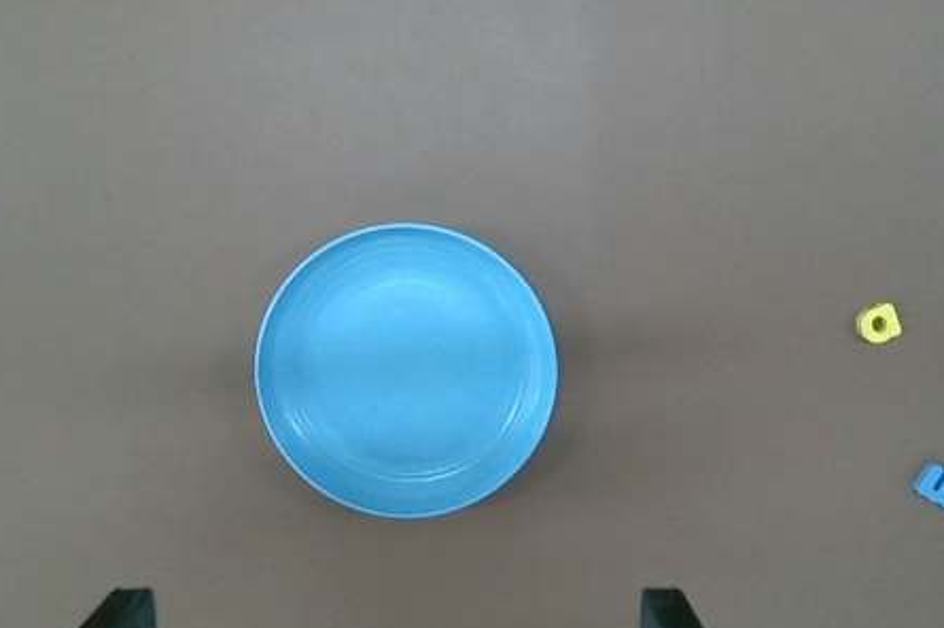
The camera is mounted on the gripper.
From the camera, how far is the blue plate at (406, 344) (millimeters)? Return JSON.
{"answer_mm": 551}
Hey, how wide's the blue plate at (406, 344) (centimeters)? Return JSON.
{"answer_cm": 19.6}
